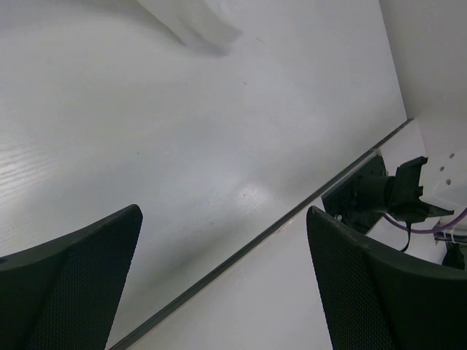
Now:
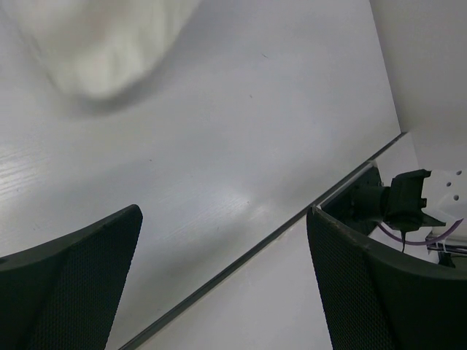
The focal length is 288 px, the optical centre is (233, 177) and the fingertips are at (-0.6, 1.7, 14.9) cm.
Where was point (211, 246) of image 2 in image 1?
[206, 241]
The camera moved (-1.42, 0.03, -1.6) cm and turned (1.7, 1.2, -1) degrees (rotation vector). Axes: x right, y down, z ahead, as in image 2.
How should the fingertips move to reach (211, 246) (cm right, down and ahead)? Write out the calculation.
In image 1: (206, 241)
Lens distortion: small
With the camera's turn undone = (206, 241) rotated by (-1.7, -1.2, 1) degrees = (198, 250)
Shift in x = 198 - 211 = -13 px
Pixels from centre = 198 - 233 = -35 px
Depth = (focal length * move right - pixels from centre * move ahead) / shift = (288 * (-1.42) - (-35) * (-1.6)) / (-13) = (-408.96 - 56) / (-13) = -464.96 / (-13) = 35.8 cm
Right of the camera = (x - centre x) * depth / focal length = (211 - 233) * 35.8 / 288 = -2.7 cm
Down from the camera = (y - centre y) * depth / focal length = (246 - 177) * 35.8 / 288 = 8.6 cm
From the fingertips = (right, down, depth) - fingertips = (-2.7, 8.6, 35.8) - (-0.6, 1.7, 14.9) = (-2.1, 6.9, 20.9) cm
Between the fingers? no
